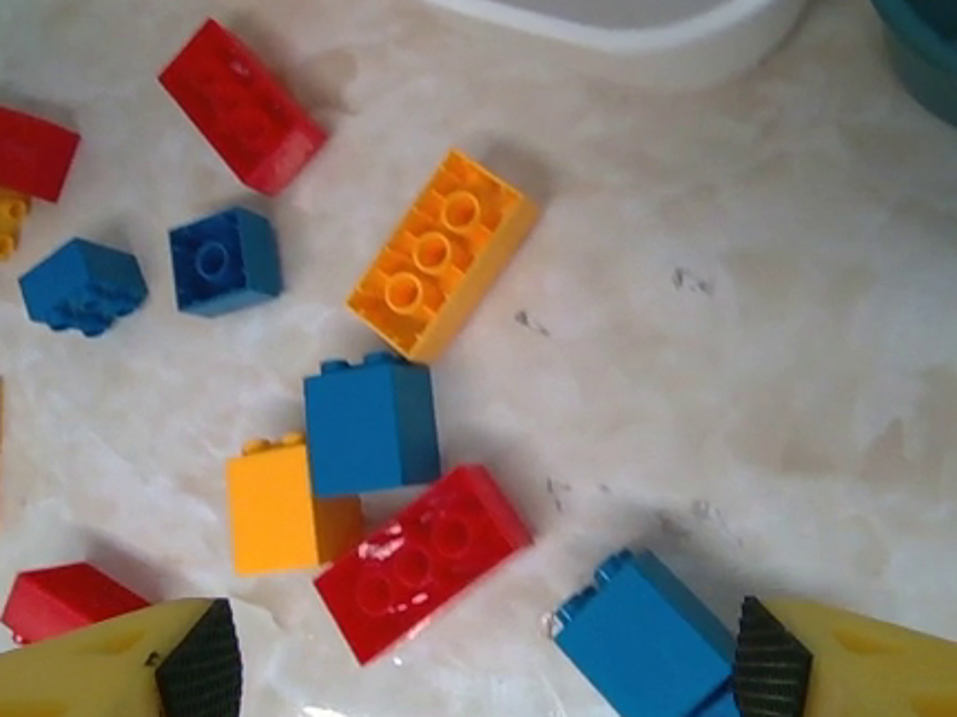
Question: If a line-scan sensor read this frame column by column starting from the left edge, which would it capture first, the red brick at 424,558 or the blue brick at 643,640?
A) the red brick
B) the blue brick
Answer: A

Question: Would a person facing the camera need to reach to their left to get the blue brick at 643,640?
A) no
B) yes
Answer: B

